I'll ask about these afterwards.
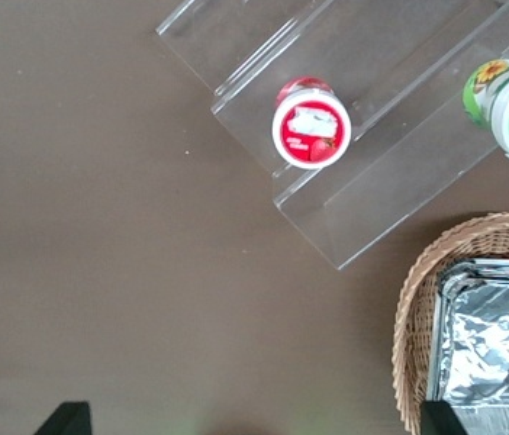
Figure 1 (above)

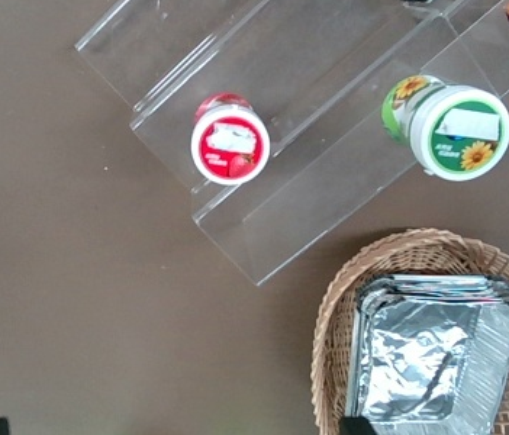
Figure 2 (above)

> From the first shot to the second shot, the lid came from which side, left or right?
right
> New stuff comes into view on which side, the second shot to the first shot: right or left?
left
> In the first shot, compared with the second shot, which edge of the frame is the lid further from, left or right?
left
